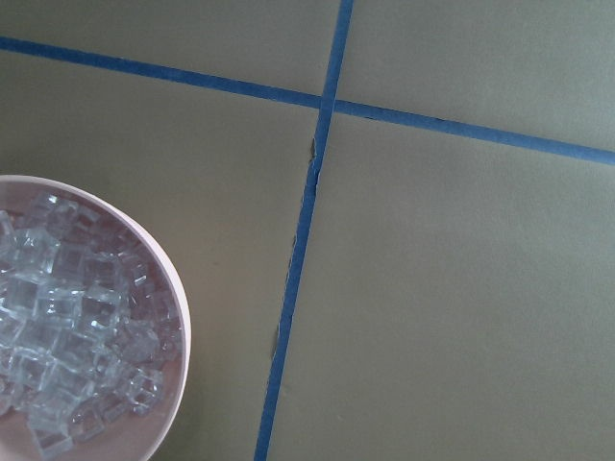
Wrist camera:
depth reading for pixel (37, 376) = 12 in.
more distant of pixel (96, 354) / pixel (386, 308) = Pixel (386, 308).
range to pixel (391, 232) = 14 in.
